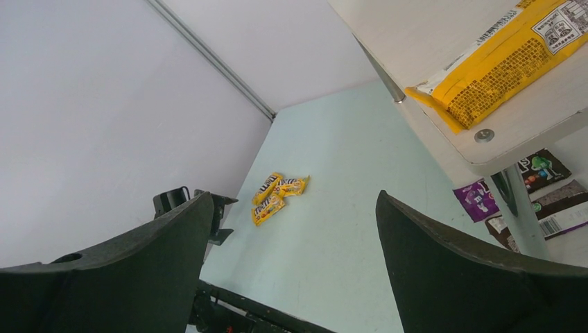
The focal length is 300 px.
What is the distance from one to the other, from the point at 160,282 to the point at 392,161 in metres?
0.670

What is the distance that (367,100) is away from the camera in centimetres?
89.4

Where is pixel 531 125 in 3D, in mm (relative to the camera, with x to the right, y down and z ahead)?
(148, -26, 187)

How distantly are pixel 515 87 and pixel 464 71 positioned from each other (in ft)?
0.110

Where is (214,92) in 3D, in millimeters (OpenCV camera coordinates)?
(-305, -276, 1114)

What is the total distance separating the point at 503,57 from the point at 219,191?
100.4 centimetres

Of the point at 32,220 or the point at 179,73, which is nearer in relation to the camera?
the point at 32,220

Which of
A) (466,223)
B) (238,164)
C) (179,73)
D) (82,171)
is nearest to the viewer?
(466,223)

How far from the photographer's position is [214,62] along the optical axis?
1.101 m

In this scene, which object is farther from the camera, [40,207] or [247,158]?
[247,158]

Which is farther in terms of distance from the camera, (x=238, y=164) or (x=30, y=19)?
(x=238, y=164)

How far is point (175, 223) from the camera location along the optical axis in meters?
0.102

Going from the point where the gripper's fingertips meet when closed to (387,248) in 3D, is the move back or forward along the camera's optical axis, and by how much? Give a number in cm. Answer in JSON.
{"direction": "back", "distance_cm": 1.8}

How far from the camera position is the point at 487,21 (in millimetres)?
262

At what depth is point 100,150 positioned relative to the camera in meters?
0.836

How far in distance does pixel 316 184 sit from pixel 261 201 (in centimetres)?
19.3

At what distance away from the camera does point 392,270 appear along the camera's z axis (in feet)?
0.411

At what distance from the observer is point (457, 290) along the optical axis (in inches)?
3.01

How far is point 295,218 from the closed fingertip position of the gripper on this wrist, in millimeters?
666

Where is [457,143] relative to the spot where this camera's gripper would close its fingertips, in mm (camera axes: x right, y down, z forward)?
(117, -33, 64)

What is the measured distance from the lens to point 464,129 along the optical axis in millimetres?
215

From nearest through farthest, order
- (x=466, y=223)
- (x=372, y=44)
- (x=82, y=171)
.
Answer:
(x=372, y=44) → (x=466, y=223) → (x=82, y=171)

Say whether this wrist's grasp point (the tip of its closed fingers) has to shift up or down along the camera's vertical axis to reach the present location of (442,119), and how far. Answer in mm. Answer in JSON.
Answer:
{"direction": "up", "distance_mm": 51}

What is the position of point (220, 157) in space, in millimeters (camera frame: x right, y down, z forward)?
(-282, -35, 1115)

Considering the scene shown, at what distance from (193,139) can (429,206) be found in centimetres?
79.1

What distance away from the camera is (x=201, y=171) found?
3.455ft

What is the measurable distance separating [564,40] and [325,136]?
0.739 meters
